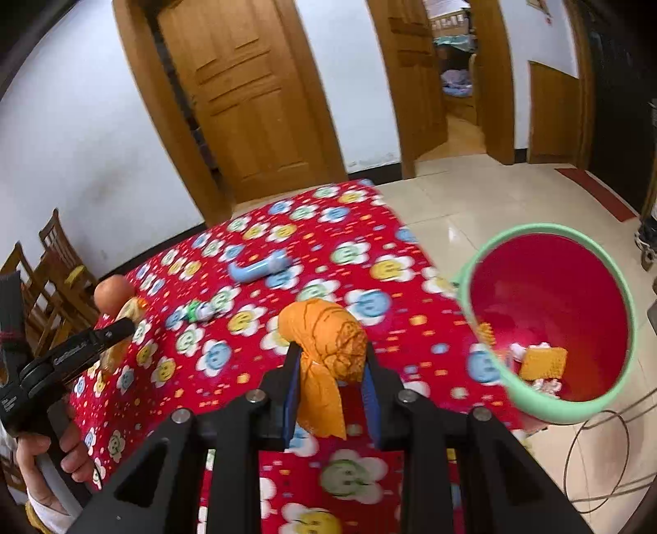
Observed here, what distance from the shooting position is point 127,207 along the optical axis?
1.291 meters

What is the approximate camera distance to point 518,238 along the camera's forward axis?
252 millimetres

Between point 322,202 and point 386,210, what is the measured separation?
10.0 centimetres

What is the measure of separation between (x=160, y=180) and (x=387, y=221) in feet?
5.223

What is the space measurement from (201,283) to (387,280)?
0.228 metres

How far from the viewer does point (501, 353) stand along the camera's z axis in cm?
33.9

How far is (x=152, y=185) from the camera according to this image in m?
1.244

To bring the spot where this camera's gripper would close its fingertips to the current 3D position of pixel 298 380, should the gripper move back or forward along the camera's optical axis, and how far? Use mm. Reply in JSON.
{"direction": "back", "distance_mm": 29}

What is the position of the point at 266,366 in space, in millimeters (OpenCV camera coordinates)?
(-50, 65, 192)

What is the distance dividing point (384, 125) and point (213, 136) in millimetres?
1151

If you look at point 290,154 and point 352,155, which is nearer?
point 352,155

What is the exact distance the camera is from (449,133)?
2016mm

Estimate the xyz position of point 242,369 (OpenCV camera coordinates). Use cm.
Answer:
(-7.3, 7.0, 19.5)

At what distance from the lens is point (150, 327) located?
10.53 inches

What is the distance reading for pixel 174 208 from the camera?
139.7 cm

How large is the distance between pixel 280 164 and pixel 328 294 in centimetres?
161.7

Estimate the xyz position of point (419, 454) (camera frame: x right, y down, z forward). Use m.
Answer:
(0.024, 0.043, 0.051)

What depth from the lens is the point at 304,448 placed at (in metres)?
0.141

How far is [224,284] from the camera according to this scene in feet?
0.917

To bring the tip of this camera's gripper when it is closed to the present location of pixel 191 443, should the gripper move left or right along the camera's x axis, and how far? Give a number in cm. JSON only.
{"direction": "left", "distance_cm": 4.2}

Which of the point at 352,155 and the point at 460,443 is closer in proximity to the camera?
the point at 460,443

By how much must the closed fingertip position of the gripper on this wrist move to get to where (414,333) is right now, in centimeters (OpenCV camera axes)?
(6.3, -0.1, 5.0)

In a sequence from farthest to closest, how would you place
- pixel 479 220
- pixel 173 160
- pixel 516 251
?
pixel 173 160 → pixel 479 220 → pixel 516 251

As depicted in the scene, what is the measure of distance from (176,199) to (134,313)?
5.005 ft

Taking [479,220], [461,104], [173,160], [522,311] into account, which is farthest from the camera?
[461,104]

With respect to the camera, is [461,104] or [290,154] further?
[461,104]

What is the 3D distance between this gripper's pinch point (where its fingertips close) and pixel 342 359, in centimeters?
2.3
